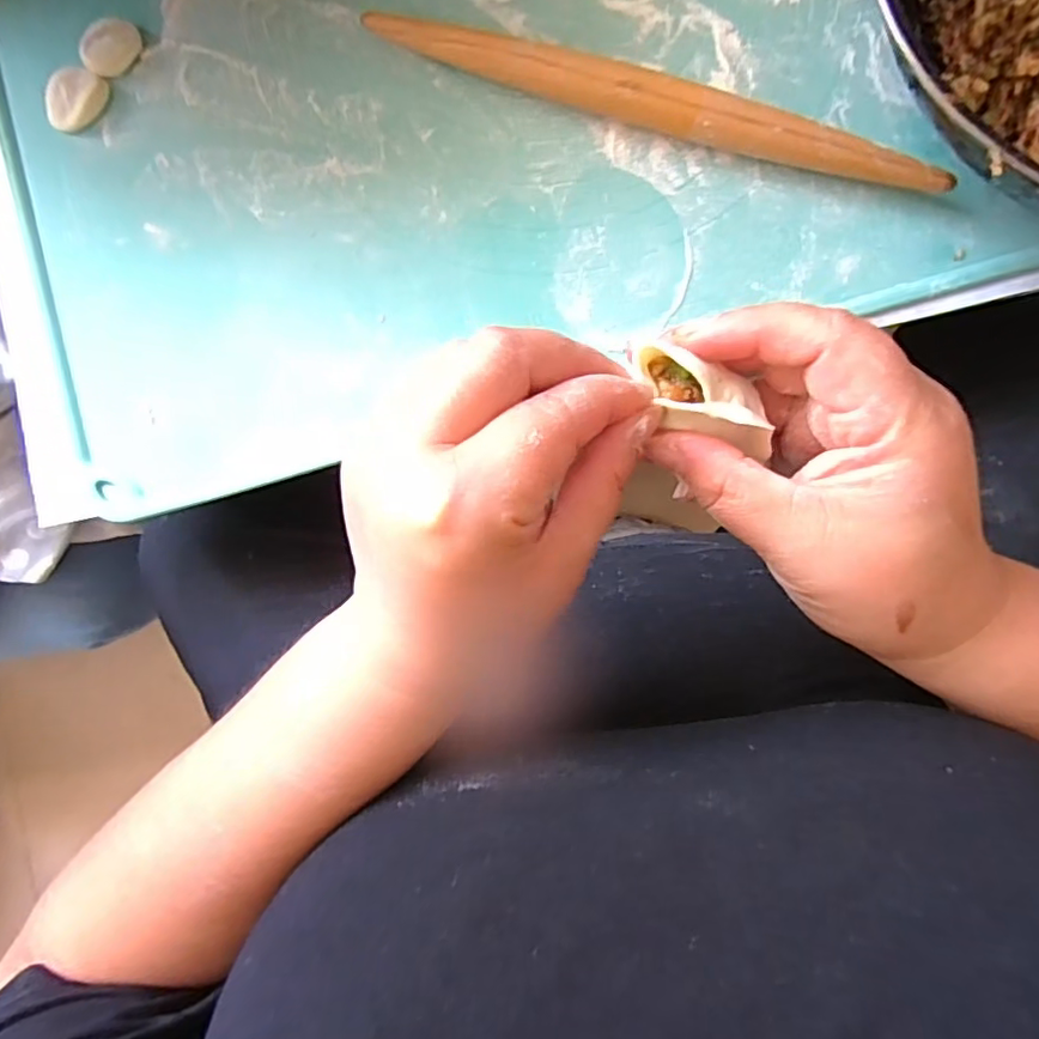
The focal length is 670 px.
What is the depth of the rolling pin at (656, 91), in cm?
36.4
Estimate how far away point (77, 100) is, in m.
0.41
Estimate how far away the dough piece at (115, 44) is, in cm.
40.6
